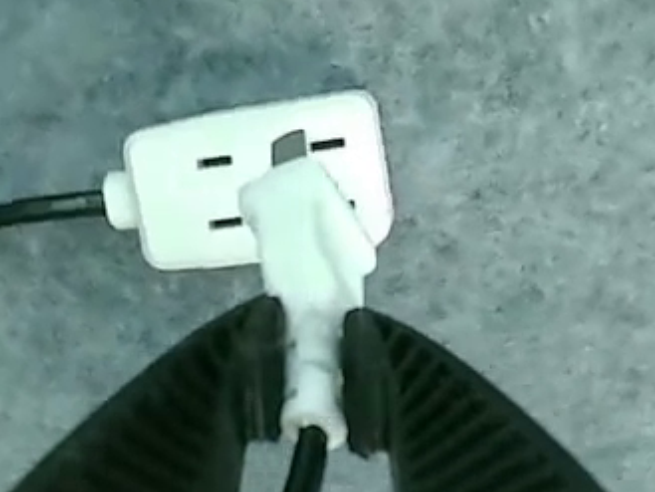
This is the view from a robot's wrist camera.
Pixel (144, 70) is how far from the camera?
In this image, the depth of pixel (144, 70) is roughly 7.2 in.
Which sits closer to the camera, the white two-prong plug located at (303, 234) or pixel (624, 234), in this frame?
Of the two, the white two-prong plug located at (303, 234) and pixel (624, 234), the one nearest the camera is the white two-prong plug located at (303, 234).
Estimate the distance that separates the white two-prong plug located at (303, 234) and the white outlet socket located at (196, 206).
The white two-prong plug located at (303, 234) and the white outlet socket located at (196, 206) sit about 1.5 in from each other.
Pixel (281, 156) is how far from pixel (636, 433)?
In the real scene, pixel (636, 433) and pixel (281, 156) are separated by 4.4 in, point to point.
